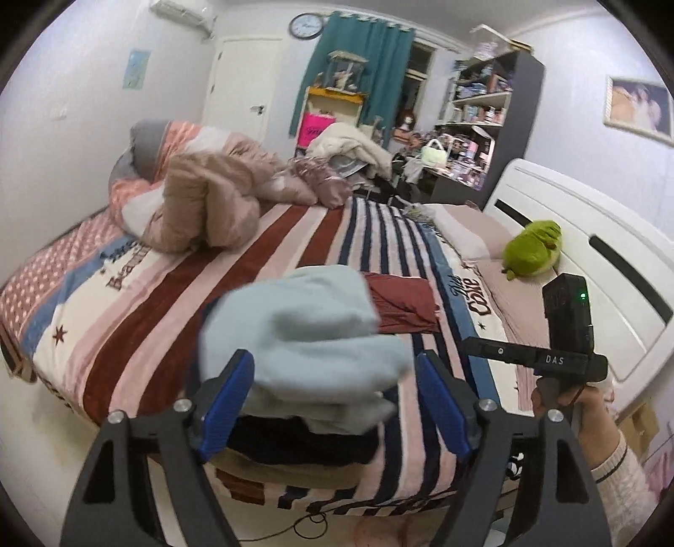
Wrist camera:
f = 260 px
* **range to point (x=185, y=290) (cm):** 49.3
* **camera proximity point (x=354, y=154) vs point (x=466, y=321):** point (x=466, y=321)
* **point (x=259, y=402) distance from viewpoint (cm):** 16.2
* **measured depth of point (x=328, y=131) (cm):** 175.9
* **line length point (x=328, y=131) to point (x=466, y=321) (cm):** 174.7
